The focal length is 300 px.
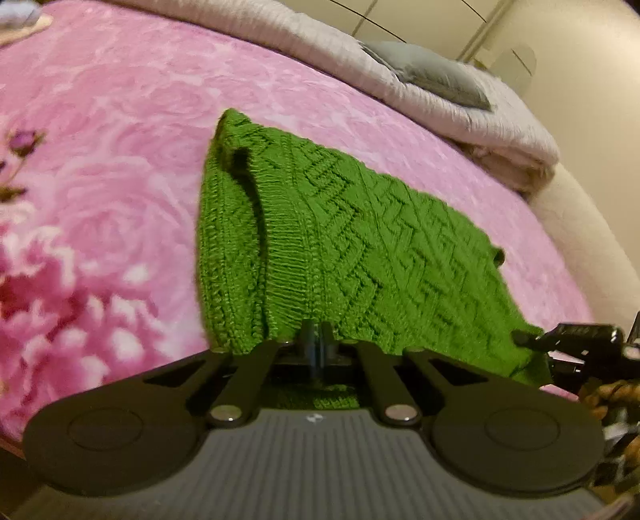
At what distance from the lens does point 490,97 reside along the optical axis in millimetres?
906

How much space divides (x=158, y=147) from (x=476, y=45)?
8.902 feet

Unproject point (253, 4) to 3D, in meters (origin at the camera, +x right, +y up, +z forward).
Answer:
(-0.162, 0.668, 0.572)

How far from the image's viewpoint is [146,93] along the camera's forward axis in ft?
0.940

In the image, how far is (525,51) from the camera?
4.362 feet

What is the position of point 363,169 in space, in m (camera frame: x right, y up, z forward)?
(0.053, 0.089, 0.302)

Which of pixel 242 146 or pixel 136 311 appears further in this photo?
pixel 242 146

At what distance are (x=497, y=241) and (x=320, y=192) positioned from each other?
0.483 metres

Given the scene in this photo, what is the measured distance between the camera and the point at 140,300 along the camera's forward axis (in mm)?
144

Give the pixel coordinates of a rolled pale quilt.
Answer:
[304, 44]

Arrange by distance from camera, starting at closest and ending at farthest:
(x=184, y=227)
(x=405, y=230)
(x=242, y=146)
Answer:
(x=184, y=227), (x=242, y=146), (x=405, y=230)

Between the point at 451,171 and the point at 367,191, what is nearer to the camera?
the point at 367,191

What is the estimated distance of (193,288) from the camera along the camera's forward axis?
0.167 metres

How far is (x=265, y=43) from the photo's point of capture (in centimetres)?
63.6

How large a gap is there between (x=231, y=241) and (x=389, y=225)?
0.152 meters

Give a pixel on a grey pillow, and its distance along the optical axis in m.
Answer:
(432, 72), 0.787 m

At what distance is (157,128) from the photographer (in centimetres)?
24.8

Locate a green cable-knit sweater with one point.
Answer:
[360,248]

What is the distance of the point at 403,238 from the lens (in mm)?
271

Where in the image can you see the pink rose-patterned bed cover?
(100, 168)

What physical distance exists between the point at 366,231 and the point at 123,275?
0.187m
